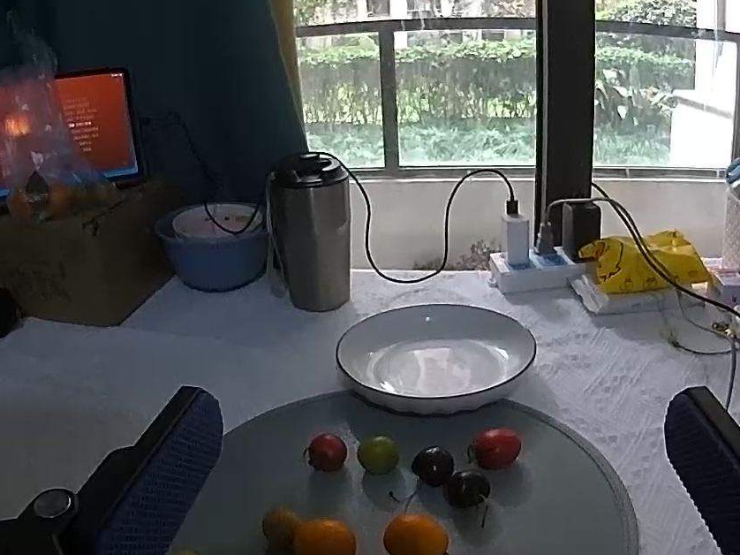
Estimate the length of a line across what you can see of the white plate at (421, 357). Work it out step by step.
Physical span ≈ 17.5 cm
Edges: (336, 359), (533, 359)
Span in pixels = 533 - 336 = 197 px
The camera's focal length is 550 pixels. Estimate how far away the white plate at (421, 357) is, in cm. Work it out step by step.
Distance = focal length × physical span / span in pixels = 550 × 17.5 / 197 = 48.9 cm
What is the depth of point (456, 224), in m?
2.188
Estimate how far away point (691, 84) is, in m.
2.130
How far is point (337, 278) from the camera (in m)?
0.615
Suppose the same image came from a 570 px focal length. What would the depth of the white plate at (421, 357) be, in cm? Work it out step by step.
Distance = focal length × physical span / span in pixels = 570 × 17.5 / 197 = 50.6 cm
